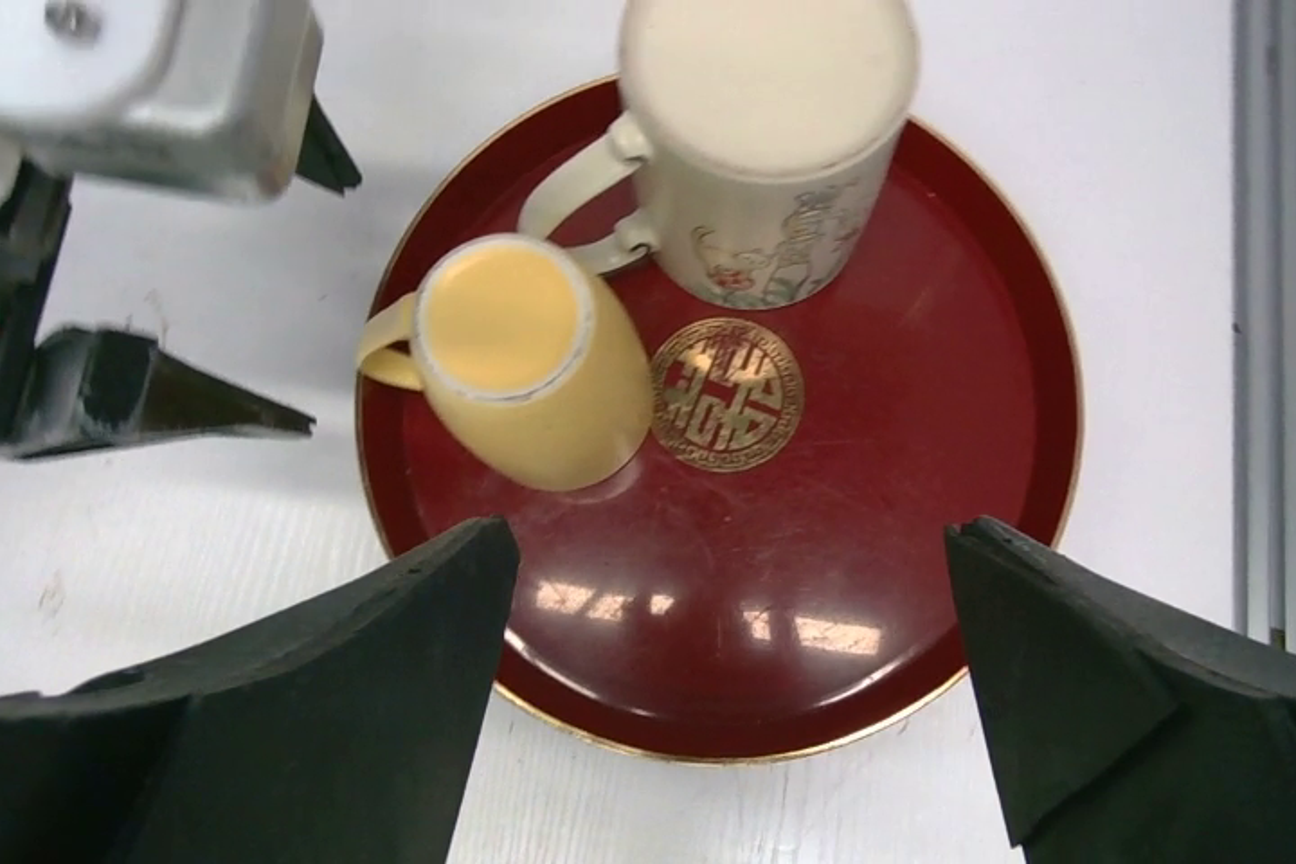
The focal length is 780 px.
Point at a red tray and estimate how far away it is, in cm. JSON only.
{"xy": [731, 634], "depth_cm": 32.3}
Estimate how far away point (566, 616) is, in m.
0.323
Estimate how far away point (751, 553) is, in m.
0.330
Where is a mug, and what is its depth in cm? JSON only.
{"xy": [524, 364], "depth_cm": 23.6}
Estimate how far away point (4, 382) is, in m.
0.175
